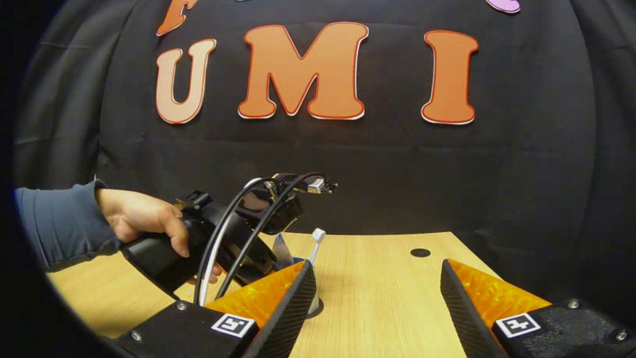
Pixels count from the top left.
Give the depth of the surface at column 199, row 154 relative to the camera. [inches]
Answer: It's roughly 29.8 inches from the lens.
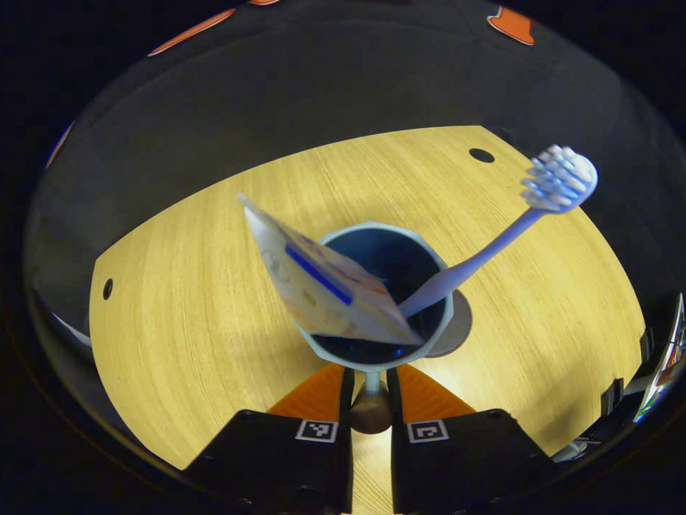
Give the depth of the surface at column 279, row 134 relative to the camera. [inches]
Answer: It's roughly 12.4 inches from the lens.
